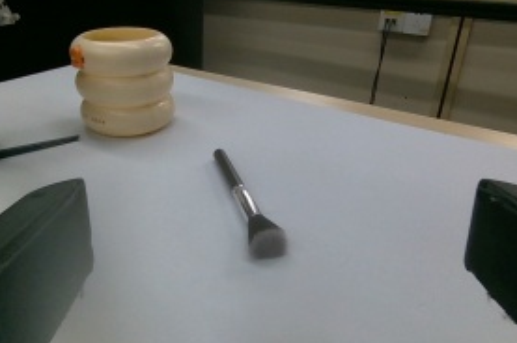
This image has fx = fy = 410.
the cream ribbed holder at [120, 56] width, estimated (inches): 4
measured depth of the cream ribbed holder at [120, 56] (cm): 39
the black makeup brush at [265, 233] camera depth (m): 0.26
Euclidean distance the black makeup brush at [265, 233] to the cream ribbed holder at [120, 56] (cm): 23
